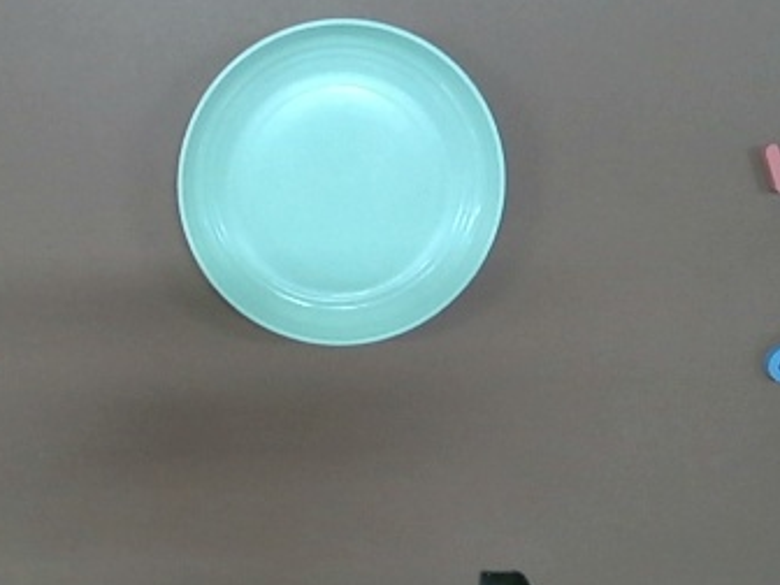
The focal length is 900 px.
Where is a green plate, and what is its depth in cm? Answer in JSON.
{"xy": [340, 182], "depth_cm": 56.3}
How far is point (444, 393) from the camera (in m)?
0.594
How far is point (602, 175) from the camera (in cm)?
56.9
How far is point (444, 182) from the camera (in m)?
0.561
